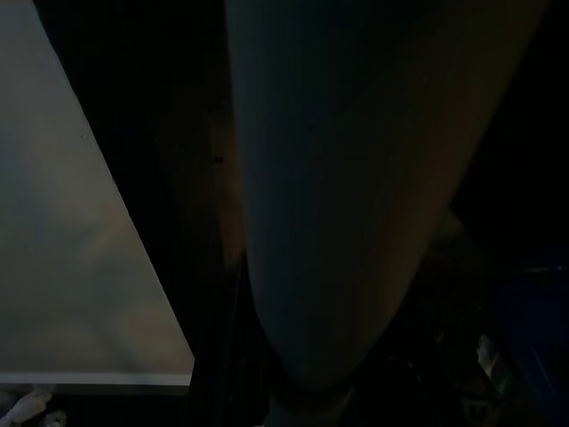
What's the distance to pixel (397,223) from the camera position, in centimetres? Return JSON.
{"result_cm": 5.3}
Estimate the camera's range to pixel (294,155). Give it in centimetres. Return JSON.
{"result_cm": 4.8}
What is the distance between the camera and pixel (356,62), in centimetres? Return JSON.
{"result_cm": 4.0}
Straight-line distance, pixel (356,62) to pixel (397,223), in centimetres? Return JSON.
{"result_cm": 2.4}
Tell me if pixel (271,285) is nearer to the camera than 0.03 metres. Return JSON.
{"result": false}
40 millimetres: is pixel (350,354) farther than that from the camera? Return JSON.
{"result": true}
